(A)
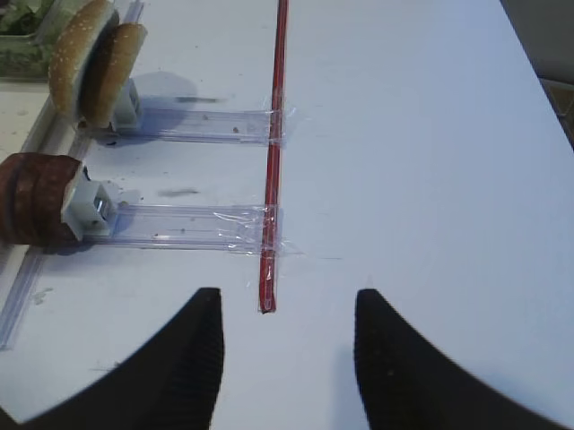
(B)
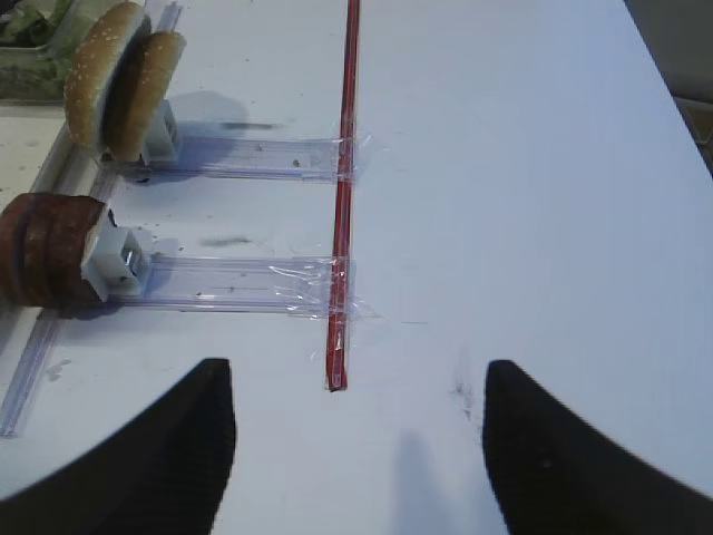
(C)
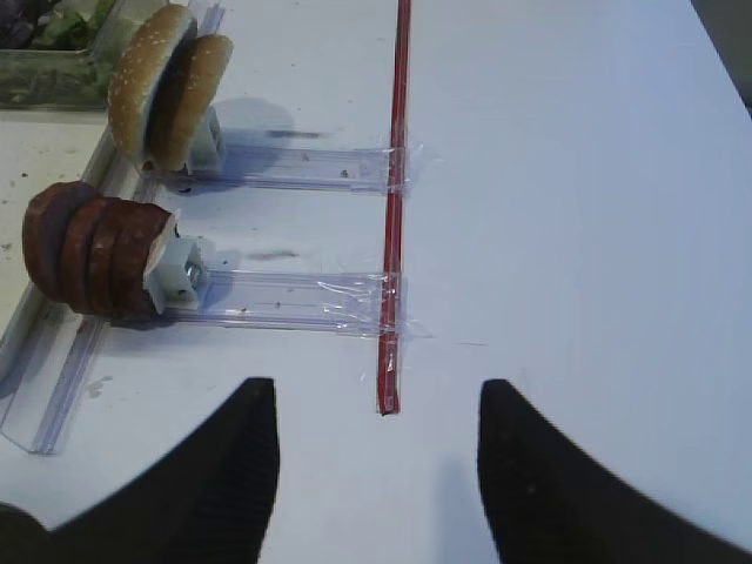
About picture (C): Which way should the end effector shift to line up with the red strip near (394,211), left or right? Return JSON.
{"value": "right"}
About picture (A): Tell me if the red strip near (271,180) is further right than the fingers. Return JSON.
{"value": false}
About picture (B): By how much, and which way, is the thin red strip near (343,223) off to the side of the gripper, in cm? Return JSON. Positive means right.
{"right_cm": -0.9}
